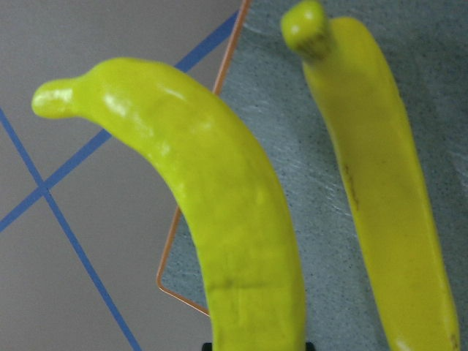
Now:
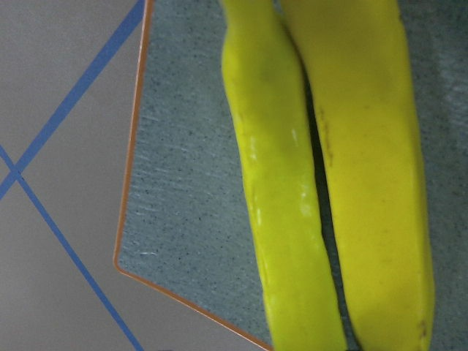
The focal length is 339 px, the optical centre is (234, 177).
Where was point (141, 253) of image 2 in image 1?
[183, 273]
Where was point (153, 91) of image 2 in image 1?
hidden
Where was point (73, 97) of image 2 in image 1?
hidden
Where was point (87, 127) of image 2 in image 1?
[125, 152]
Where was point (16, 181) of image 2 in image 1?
[43, 196]
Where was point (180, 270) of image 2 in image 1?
hidden
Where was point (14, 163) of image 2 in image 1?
[44, 180]
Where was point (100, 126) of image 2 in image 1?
hidden
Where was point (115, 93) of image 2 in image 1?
hidden
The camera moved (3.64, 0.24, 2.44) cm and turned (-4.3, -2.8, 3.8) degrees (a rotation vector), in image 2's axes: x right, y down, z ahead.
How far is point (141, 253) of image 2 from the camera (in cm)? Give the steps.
In image 1: (183, 273)
Lens distortion: small
Corrected for the turn = (183, 273) rotated by (4.3, 2.8, -3.8) degrees = (206, 248)
Parallax in x = 206 - 141 = 65 px
Pixels from centre = 206 - 234 = -28 px
Depth = (focal length × move right - pixels from centre × move ahead) / parallax = (339 × 3.64 - (-28) × 2.44) / 65 = (1233.96 - (-68.32)) / 65 = 1302.28 / 65 = 20.0 cm
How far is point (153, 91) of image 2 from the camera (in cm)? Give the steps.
In image 1: hidden, so can't triangulate
Depth ≈ 16.8 cm
